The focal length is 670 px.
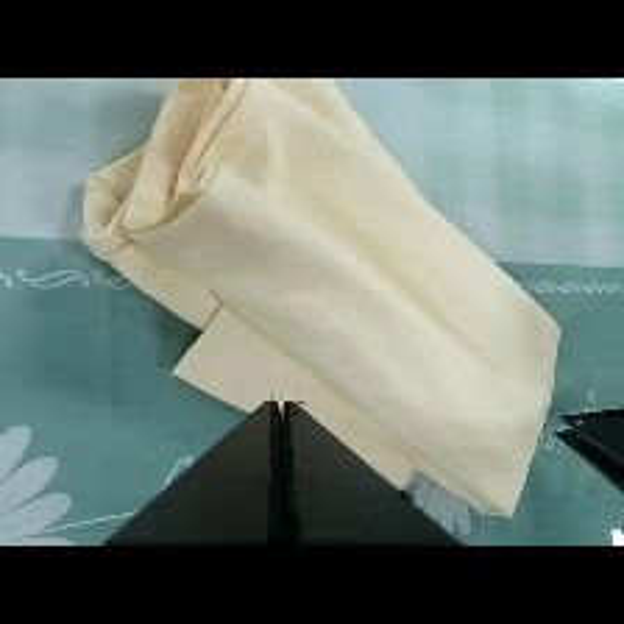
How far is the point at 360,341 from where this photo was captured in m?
0.373

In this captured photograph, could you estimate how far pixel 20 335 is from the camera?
0.300 m

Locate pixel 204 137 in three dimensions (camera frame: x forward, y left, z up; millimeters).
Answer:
(335, 43, 93)

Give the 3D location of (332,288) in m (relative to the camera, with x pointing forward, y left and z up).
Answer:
(0.364, -0.023, 0.019)

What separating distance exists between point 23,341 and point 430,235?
0.832 ft

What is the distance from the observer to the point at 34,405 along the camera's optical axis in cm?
30.2

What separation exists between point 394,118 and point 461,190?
0.246ft

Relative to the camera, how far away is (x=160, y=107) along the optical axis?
346 millimetres

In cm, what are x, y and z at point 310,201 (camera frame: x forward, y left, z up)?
(37.0, -1.1, 6.7)

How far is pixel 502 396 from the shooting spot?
44.4cm

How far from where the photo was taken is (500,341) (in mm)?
458

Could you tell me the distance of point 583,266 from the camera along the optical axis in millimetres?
559

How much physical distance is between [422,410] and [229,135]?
191mm

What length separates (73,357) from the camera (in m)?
0.313

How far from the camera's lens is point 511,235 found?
50.6 centimetres

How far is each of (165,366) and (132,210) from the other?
0.261 ft

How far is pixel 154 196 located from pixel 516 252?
0.983 feet

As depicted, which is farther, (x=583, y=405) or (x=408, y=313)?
(x=583, y=405)

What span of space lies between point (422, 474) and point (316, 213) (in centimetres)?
18.6

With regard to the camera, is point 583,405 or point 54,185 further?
point 583,405

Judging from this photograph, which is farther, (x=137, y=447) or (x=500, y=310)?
(x=500, y=310)
